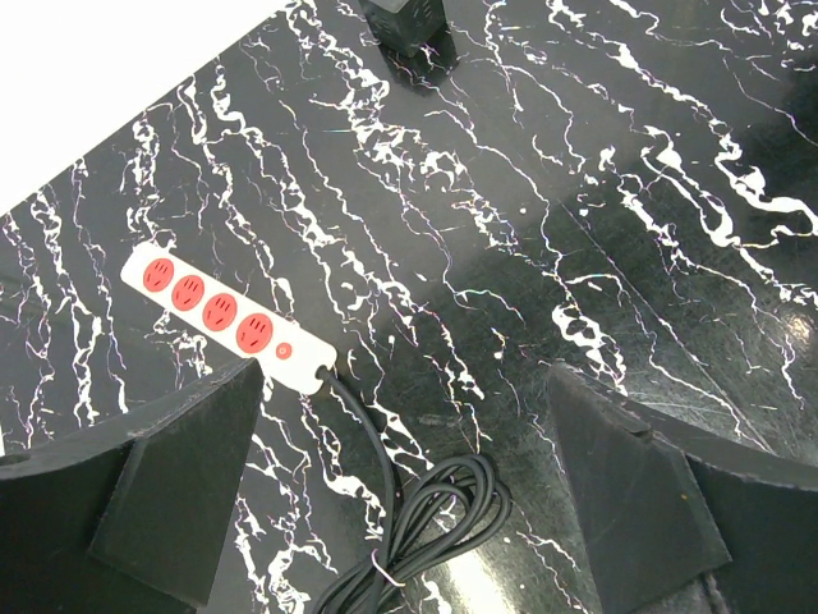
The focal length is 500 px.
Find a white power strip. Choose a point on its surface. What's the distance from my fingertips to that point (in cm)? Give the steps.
Where the fingertips would meet: pixel (404, 376), depth ≈ 14.9 cm
White power strip: pixel (290, 354), depth ≈ 40.9 cm
Forward = object depth − fingertip depth = 40.9 − 14.9 = 26.0 cm
Right of the fingertips ≈ -9.7 cm
Down from the fingertips ≈ 1.6 cm
Total distance = √(forward² + right² + down²) = √(26.0² + (-9.7)² + 1.6²) = 27.8 cm
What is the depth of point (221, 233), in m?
0.51
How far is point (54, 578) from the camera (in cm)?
6.6
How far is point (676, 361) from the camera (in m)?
0.35
